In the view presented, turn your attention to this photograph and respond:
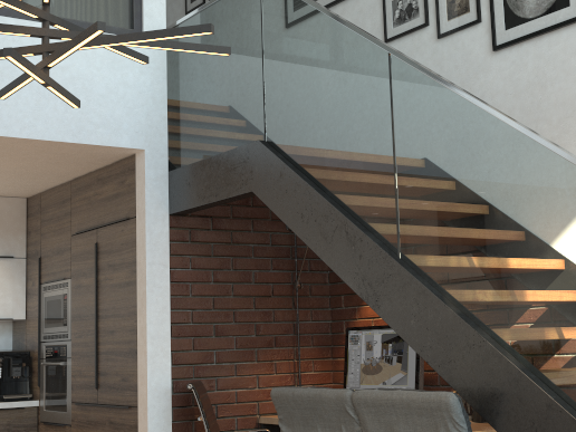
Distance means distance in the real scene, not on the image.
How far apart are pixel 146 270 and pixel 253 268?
0.76 meters

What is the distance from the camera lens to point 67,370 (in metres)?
6.91

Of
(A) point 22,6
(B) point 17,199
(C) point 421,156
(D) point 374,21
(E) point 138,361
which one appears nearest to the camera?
(A) point 22,6

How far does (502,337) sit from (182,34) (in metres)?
1.78

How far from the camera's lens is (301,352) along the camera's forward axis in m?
6.52

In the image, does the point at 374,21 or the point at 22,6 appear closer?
the point at 22,6

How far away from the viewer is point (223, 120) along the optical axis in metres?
5.68

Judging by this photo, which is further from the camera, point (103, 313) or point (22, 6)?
point (103, 313)

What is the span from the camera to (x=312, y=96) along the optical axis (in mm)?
4958

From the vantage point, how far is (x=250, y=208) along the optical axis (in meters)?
6.44

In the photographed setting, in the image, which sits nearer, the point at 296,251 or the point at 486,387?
the point at 486,387

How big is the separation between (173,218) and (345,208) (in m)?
1.73

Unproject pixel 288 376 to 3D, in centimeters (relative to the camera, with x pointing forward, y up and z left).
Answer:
(644, -104, 0)

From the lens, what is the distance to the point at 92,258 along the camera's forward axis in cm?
666

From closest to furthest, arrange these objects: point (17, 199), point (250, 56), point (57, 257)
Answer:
point (250, 56) → point (57, 257) → point (17, 199)

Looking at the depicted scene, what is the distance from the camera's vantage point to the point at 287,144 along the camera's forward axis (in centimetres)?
512

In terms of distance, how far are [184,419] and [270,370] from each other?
0.68m

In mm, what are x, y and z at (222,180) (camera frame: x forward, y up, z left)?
(5574, 202, 367)

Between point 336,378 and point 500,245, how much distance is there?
296cm

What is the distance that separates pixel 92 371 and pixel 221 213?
1374 mm

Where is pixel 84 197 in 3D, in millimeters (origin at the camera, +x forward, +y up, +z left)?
(6818, 131, 1398)

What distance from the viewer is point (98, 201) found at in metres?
6.61

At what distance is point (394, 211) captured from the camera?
4388mm
